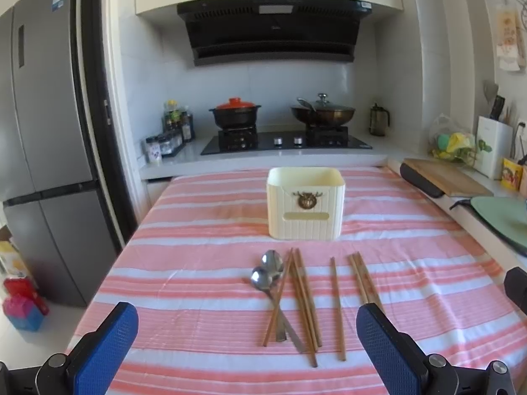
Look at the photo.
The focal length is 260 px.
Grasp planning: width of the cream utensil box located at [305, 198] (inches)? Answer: around 6.2 in
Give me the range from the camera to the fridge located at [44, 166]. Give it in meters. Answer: around 0.905 m
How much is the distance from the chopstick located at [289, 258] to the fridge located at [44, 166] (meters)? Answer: around 1.153 m
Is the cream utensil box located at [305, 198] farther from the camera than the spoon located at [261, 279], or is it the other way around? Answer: the cream utensil box
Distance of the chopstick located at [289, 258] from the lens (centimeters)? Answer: around 49.6 cm
